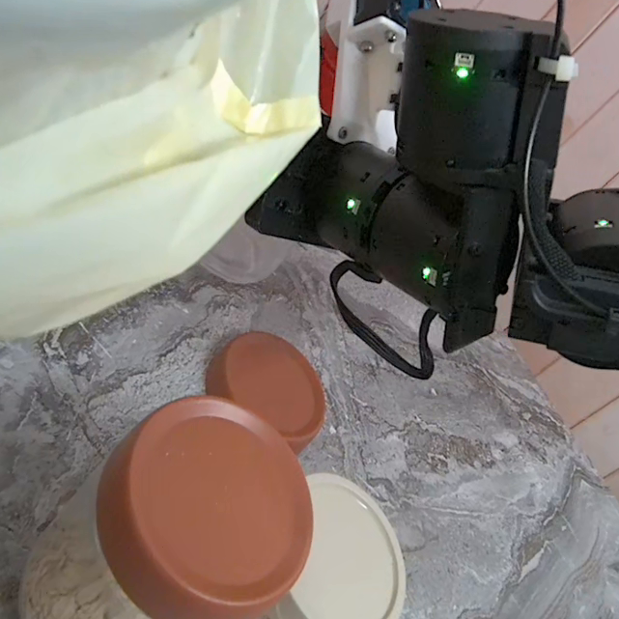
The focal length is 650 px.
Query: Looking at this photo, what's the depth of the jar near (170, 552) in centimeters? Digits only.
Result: 21.7
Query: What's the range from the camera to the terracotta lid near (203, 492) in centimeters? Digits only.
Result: 23.8
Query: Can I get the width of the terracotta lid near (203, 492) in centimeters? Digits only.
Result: 7.7
